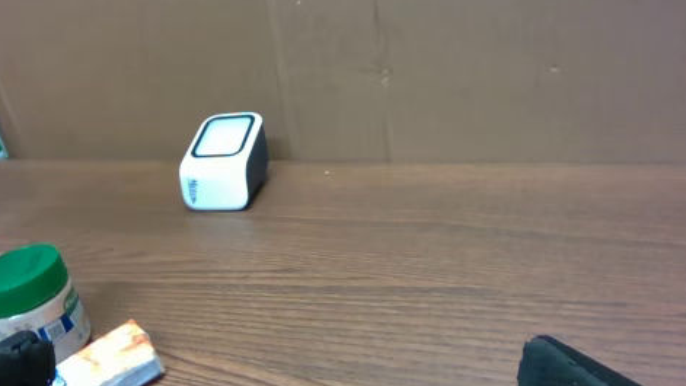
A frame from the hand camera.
Question: Tell me the distance from the viewpoint to pixel (471,98).
1. 58.3 cm 2. 29.6 cm 3. 15.0 cm 4. 114.9 cm
Answer: 1

Question: quick check: pixel (584,67) or pixel (302,133) closer to cam?
1. pixel (584,67) 2. pixel (302,133)
Answer: 1

Question: Estimate depth: pixel (634,58).
1. 34.7 cm 2. 51.3 cm
Answer: 2

